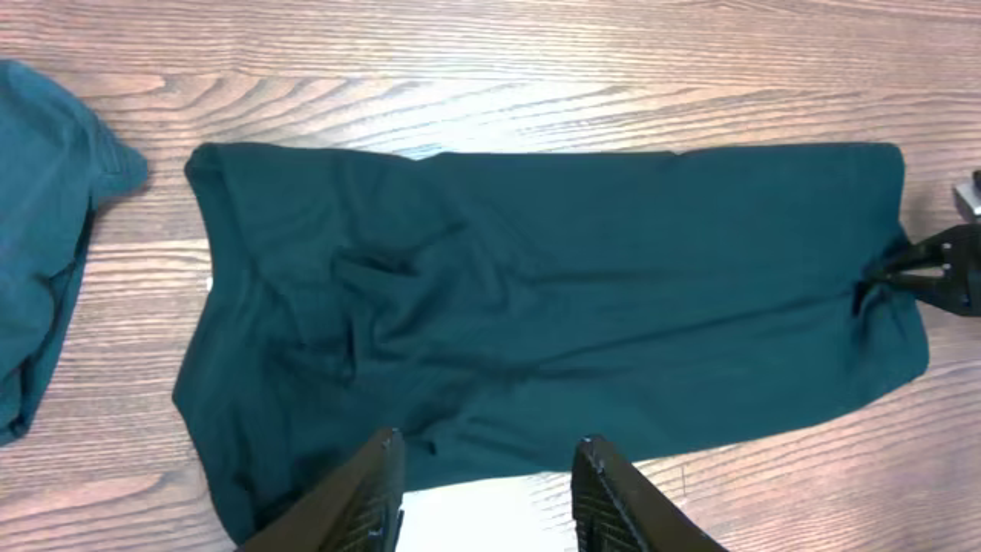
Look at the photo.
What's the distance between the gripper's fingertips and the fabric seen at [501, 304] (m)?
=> Roughly 0.305 m
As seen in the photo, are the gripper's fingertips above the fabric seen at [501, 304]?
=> No
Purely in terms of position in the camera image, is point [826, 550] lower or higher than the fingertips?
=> Lower
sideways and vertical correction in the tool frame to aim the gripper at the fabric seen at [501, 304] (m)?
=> Right by 0.008 m and down by 0.123 m
